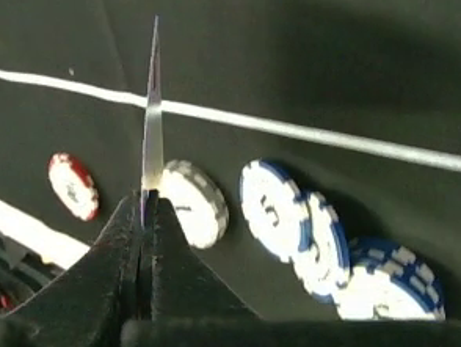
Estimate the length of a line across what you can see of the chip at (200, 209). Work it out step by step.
Real size ≈ 3.9 cm
Edge pixels: (173, 162), (218, 239)
Size in the image = √((218 - 173)² + (239 - 162)²) = 89 px
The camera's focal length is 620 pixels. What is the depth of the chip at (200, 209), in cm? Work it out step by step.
Distance from the camera = focal length · real size / size in the image = 620 · 3.9 / 89 = 27.2 cm
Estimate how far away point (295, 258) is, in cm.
23.2
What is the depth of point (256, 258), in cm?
27.3
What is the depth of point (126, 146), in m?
0.30
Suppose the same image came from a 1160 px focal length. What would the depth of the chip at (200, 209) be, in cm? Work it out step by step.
Distance from the camera = focal length · real size / size in the image = 1160 · 3.9 / 89 = 50.8 cm
